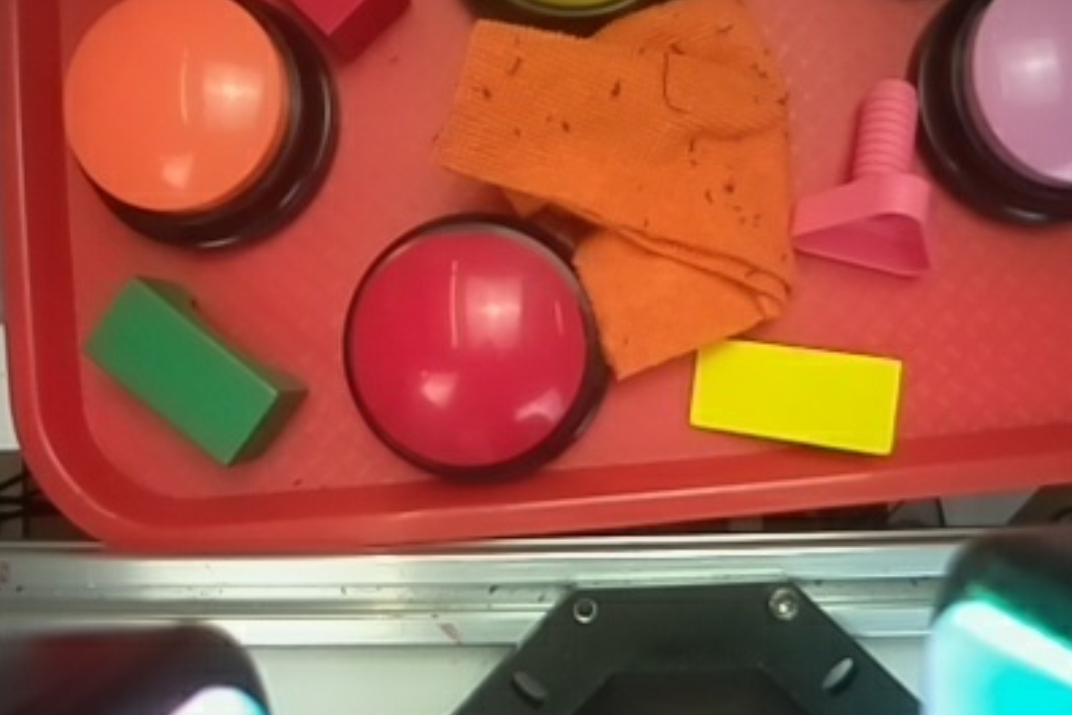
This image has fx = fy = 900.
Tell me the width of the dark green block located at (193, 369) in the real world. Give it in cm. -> 3.1 cm
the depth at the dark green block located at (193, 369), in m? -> 0.264 m
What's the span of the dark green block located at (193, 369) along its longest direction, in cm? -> 6.2 cm
